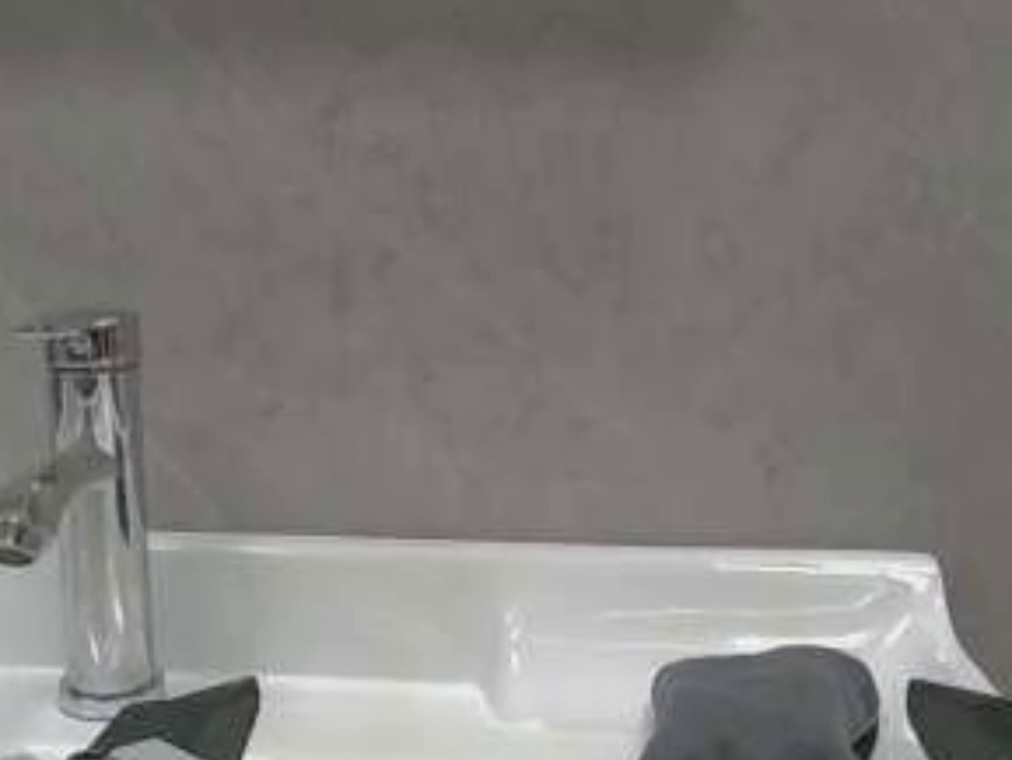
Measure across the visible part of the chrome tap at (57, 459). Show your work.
Actual size ≈ 19.2 cm
Edges: (49, 321), (73, 716)
Size in the image = √((73 − 49)² + (716 − 321)²) = 396 px
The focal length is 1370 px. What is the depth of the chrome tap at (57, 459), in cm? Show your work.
Depth = focal length × actual size ÷ size in the image = 1370 × 19.2 ÷ 396 = 66.4 cm
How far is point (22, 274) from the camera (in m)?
0.702
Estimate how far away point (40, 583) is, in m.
0.695
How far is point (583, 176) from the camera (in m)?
0.684
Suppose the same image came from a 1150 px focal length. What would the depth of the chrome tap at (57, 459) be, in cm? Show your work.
Depth = focal length × actual size ÷ size in the image = 1150 × 19.2 ÷ 396 = 55.8 cm
